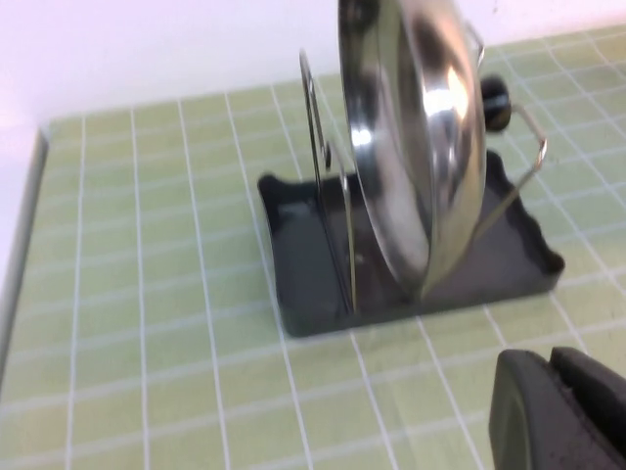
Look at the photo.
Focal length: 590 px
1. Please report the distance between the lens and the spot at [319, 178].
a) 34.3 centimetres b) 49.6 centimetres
b
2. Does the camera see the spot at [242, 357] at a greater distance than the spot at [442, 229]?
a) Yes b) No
a
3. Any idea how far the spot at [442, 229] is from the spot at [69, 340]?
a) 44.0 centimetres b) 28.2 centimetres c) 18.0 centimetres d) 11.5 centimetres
b
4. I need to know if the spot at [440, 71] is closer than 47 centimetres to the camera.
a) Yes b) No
a
